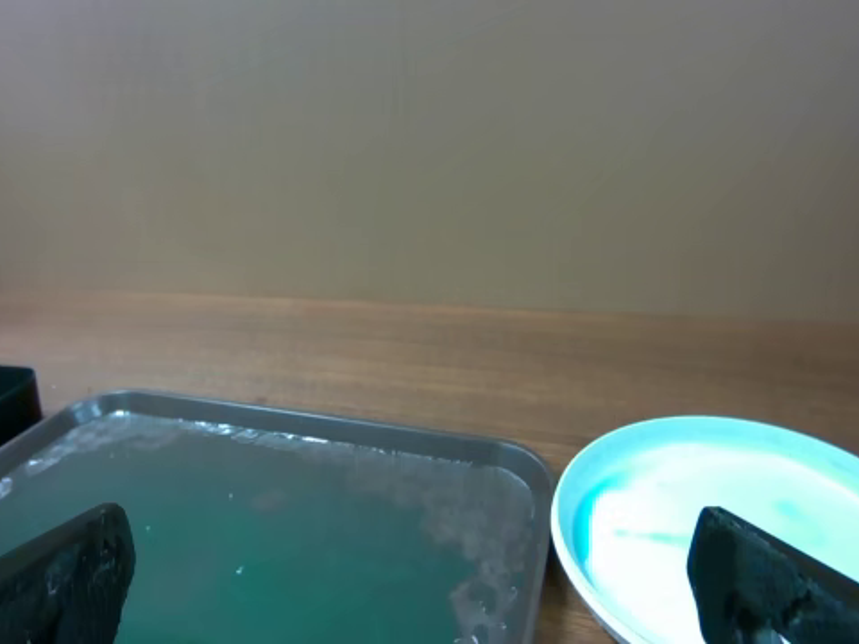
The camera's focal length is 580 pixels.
Would a 400 mm advance of the TCP along its approach vector fall short of the pale blue plate at <670, 466>?
1) No 2) Yes
1) No
Where does the pale blue plate at <670, 466> sit laterally compared with the fingertips?
1) left by 161 mm 2) right by 161 mm
2) right by 161 mm
